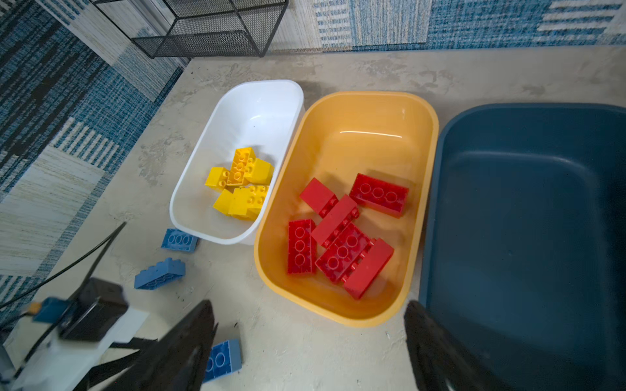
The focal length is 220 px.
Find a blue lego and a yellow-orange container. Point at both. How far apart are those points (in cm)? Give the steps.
Blue lego: at (168, 270), depth ≈ 32.1 cm
Yellow-orange container: at (370, 133), depth ≈ 32.4 cm
Difference across the image ≈ 35.1 cm
Depth difference = 32.4 − 32.1 = 0.3 cm
Distance = √(difference across the image² + depth difference²) = √(35.1² + 0.3²) = 35.1 cm
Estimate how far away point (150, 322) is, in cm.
33.2
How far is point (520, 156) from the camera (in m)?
0.25
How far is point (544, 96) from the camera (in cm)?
27.4
